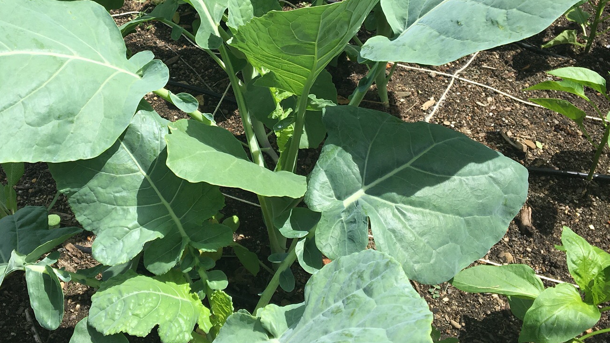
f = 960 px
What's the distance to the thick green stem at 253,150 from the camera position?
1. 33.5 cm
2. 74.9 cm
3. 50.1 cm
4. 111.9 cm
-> 4
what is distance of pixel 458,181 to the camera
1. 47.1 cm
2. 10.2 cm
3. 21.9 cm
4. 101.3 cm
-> 4
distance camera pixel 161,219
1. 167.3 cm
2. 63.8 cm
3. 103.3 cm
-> 3
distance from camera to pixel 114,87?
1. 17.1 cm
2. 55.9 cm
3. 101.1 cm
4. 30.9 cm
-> 3
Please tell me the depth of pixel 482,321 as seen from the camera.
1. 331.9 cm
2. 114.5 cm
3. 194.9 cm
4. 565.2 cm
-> 2
